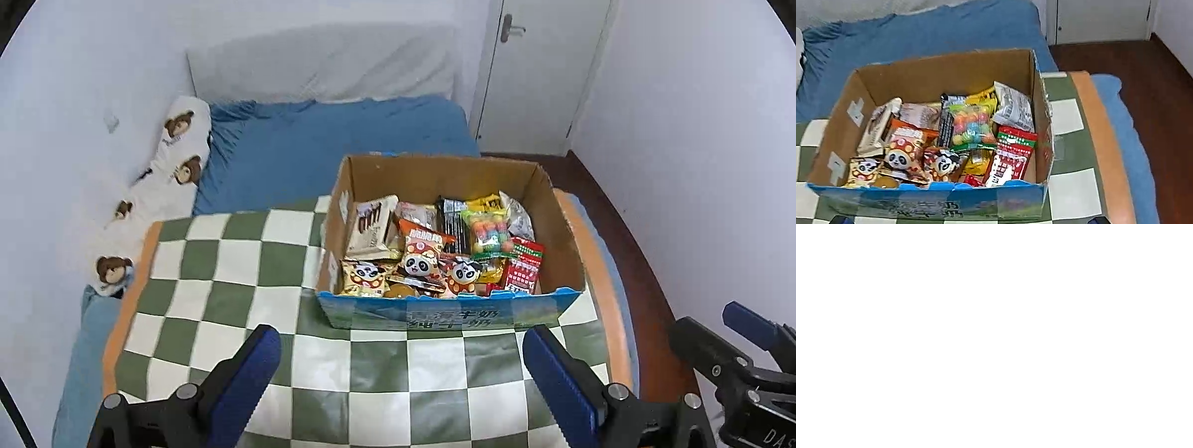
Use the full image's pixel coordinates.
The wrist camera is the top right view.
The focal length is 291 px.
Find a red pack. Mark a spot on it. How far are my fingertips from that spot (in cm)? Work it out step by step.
Where the fingertips would meet: pixel (970, 214), depth ≈ 12.9 cm
Red pack: pixel (1013, 155), depth ≈ 47.5 cm
Ahead = object depth − fingertip depth = 47.5 − 12.9 = 34.6 cm
Right of the fingertips ≈ 7.4 cm
Down from the fingertips ≈ -0.2 cm
Distance = √(ahead² + right² + down²) = √(34.6² + 7.4² + (-0.2)²) = 35.4 cm
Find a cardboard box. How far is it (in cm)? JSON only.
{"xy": [934, 205], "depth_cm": 41.1}
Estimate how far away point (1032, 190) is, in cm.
35.6
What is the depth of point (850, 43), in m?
1.840
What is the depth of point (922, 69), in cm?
56.7
